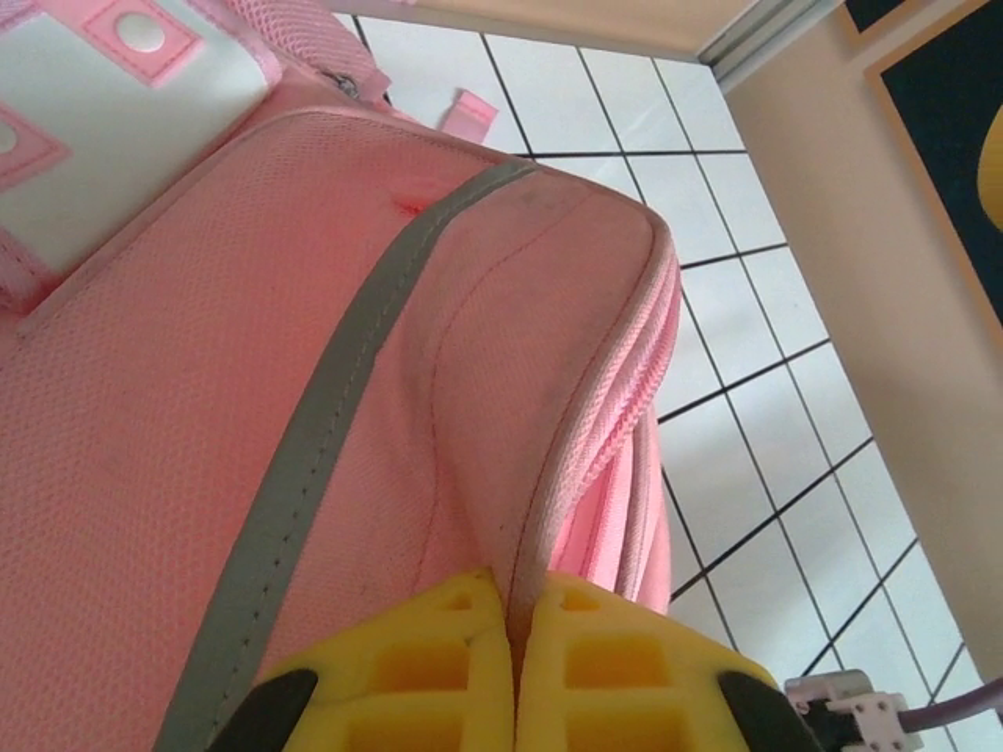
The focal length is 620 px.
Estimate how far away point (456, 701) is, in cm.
5.9
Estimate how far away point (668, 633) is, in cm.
7.2
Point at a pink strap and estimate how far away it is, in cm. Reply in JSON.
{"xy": [467, 121], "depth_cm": 40.0}
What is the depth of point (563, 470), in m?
0.09
